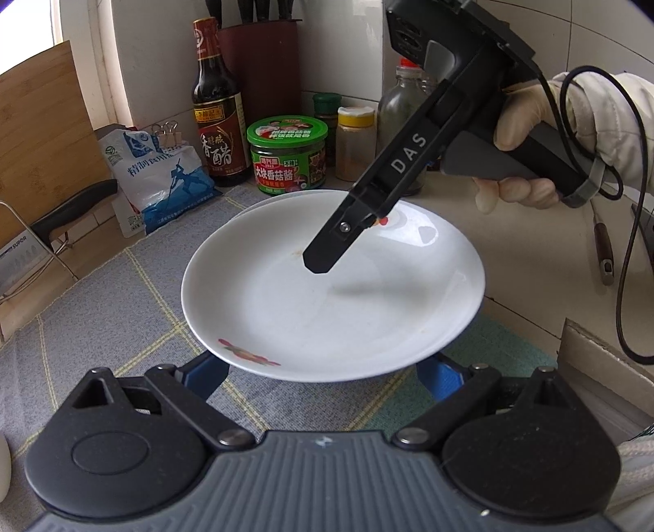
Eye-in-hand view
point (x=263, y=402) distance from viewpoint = 190mm
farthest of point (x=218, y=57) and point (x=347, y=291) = point (x=218, y=57)
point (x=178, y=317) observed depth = 242mm
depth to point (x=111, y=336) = 226mm
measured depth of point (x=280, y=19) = 307mm
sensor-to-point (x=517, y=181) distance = 160mm
